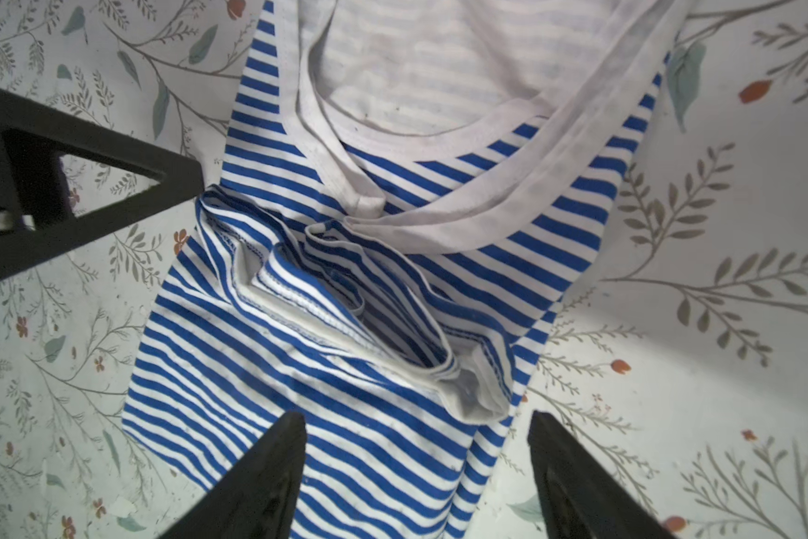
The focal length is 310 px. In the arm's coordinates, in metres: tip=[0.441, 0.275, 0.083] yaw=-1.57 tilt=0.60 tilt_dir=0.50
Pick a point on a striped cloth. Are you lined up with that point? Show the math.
Striped cloth: at (298, 317)
Where the gripper would land, going straight down: (441, 398)
Error right in the image ~ -0.066 m
Error up in the image ~ 0.027 m
Image right, in the arm's axes = (cos(yaw), sin(yaw)) = (cos(-1.57), sin(-1.57)) = (0.001, -1.000)
Image up, in the arm's axes = (-sin(yaw), cos(yaw)) = (1.000, 0.001)
Move = error right * image right + error up * image up = -0.066 * (0.001, -1.000) + 0.027 * (1.000, 0.001) = (0.027, 0.066) m
Target = tip + move = (0.441, 0.275) + (0.027, 0.066) = (0.468, 0.341) m
Distance to move = sqrt(0.027**2 + 0.066**2) = 0.071 m
Lined up (within 0.02 m)? 0.071 >= 0.02, so no
